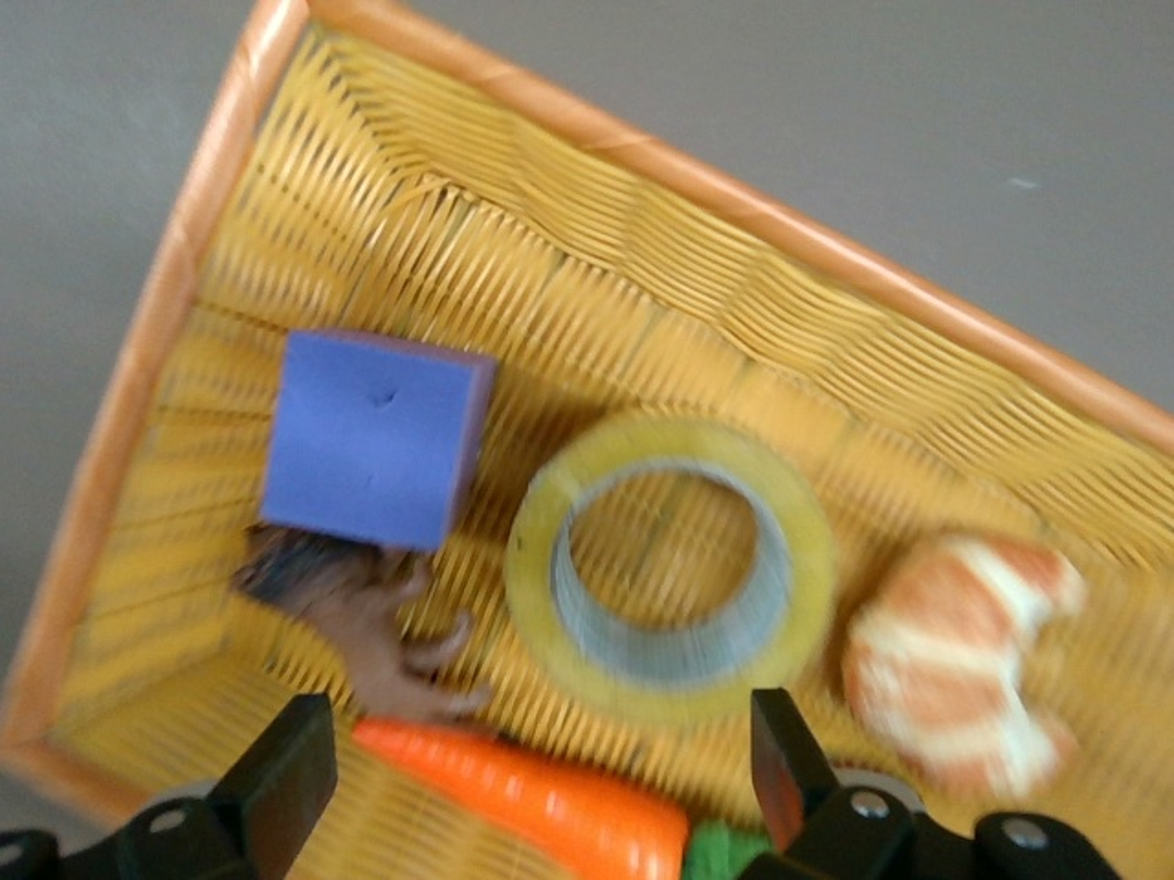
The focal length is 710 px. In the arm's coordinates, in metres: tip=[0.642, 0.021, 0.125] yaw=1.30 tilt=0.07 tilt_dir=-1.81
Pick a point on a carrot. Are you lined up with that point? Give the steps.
Carrot: pixel (534, 798)
Going straight down, the gripper lands at: (583, 552)
Offset right in the image ≈ -0.018 m
Offset up in the image ≈ -0.094 m
Image right, in the arm's axes = (cos(yaw), sin(yaw)) = (cos(1.30), sin(1.30)) = (0.267, 0.964)
Image up, in the arm's axes = (-sin(yaw), cos(yaw)) = (-0.964, 0.267)
Move = offset right × image right + offset up × image up = -0.018 × (0.267, 0.964) + (-0.094) × (-0.964, 0.267) = (0.086, -0.042) m
Target = tip + move = (0.642, 0.021) + (0.086, -0.042) = (0.728, -0.021) m
Distance to move = √(0.086² + (-0.042)²) = 0.096 m
Lined up (within 0.02 m)? 0.096 ≥ 0.02, so no
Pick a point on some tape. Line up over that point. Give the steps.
Tape: pixel (545, 549)
Going straight down, the gripper lands at: (583, 552)
Offset right in the image ≈ -0.009 m
Offset up in the image ≈ 0.014 m
Image right, in the arm's axes = (cos(yaw), sin(yaw)) = (cos(1.30), sin(1.30)) = (0.267, 0.964)
Image up, in the arm's axes = (-sin(yaw), cos(yaw)) = (-0.964, 0.267)
Move = offset right × image right + offset up × image up = -0.009 × (0.267, 0.964) + 0.014 × (-0.964, 0.267) = (-0.016, -0.005) m
Target = tip + move = (0.642, 0.021) + (-0.016, -0.005) = (0.626, 0.016) m
Distance to move = √((-0.016)² + (-0.005)²) = 0.017 m
Lined up already (within 0.02 m)? 0.017 < 0.02, so yes
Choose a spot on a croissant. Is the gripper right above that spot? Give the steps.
Croissant: pixel (952, 659)
Going straight down, the gripper lands at: (583, 552)
Offset right in the image ≈ 0.131 m
Offset up in the image ≈ -0.027 m
Image right, in the arm's axes = (cos(yaw), sin(yaw)) = (cos(1.30), sin(1.30)) = (0.267, 0.964)
Image up, in the arm's axes = (-sin(yaw), cos(yaw)) = (-0.964, 0.267)
Move = offset right × image right + offset up × image up = 0.131 × (0.267, 0.964) + (-0.027) × (-0.964, 0.267) = (0.061, 0.119) m
Target = tip + move = (0.642, 0.021) + (0.061, 0.119) = (0.703, 0.140) m
Distance to move = √(0.061² + 0.119²) = 0.134 m
Lined up (within 0.02 m)? 0.134 ≥ 0.02, so no
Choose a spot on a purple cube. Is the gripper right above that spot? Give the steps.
Purple cube: pixel (375, 440)
Going straight down, the gripper lands at: (583, 552)
Offset right in the image ≈ -0.060 m
Offset up in the image ≈ 0.053 m
Image right, in the arm's axes = (cos(yaw), sin(yaw)) = (cos(1.30), sin(1.30)) = (0.267, 0.964)
Image up, in the arm's axes = (-sin(yaw), cos(yaw)) = (-0.964, 0.267)
Move = offset right × image right + offset up × image up = -0.060 × (0.267, 0.964) + 0.053 × (-0.964, 0.267) = (-0.067, -0.044) m
Target = tip + move = (0.642, 0.021) + (-0.067, -0.044) = (0.575, -0.023) m
Distance to move = √((-0.067)² + (-0.044)²) = 0.080 m
Lined up (within 0.02 m)? 0.080 ≥ 0.02, so no
